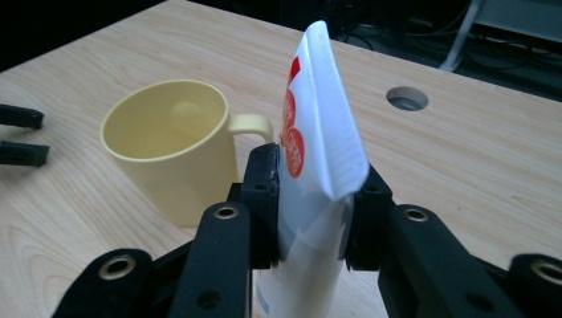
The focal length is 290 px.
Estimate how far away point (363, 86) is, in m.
0.373
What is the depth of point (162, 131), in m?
0.246
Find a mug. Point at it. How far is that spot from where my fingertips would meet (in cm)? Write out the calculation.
Where the fingertips would meet: pixel (303, 175), depth: about 11.2 cm
Mug: pixel (170, 127), depth: about 24.9 cm
Ahead = object depth - fingertip depth = 24.9 - 11.2 = 13.7 cm
Right of the fingertips: about -10.4 cm
Down from the fingertips: about -3.3 cm
Straight-line distance = sqrt(ahead^2 + right^2 + down^2) = sqrt(13.7^2 + (-10.4)^2 + (-3.3)^2) = 17.5 cm
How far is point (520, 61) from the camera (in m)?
1.473
